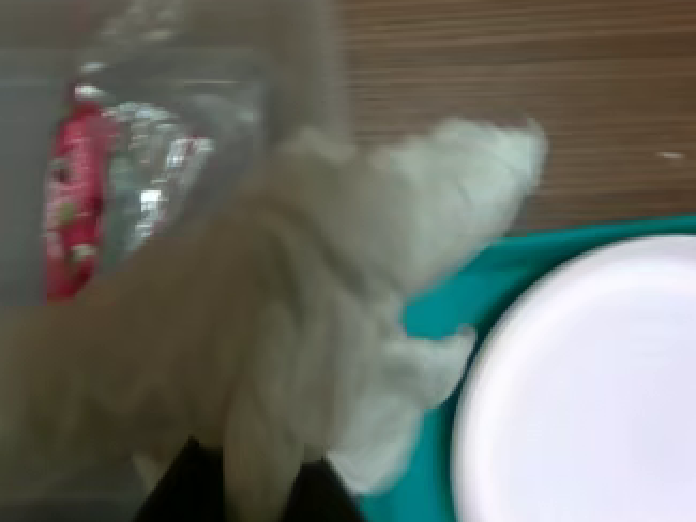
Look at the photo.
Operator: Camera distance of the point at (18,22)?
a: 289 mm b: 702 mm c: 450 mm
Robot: a
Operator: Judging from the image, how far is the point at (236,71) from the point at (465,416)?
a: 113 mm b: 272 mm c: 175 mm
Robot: c
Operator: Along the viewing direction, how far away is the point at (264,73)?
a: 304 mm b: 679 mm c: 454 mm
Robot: a
